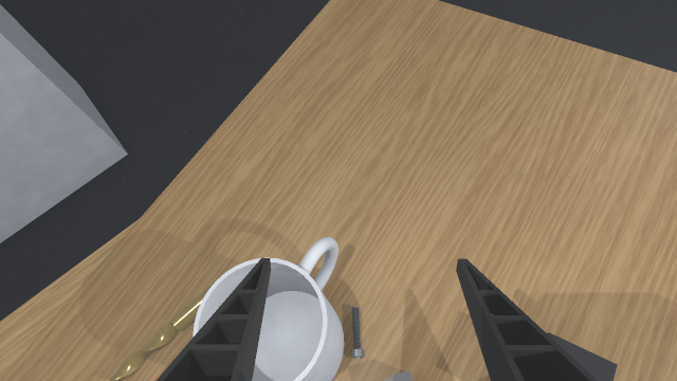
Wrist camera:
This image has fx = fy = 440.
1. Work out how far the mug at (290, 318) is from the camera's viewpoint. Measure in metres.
Approximately 0.358m.
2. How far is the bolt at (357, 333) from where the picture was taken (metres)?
Approximately 0.342m.
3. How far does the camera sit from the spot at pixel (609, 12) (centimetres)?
Approximately 157.5cm.
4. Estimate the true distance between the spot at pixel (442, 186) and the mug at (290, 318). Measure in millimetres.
Approximately 176mm.
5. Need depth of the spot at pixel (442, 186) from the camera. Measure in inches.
Approximately 15.6in.
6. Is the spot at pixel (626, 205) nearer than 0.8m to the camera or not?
Yes.
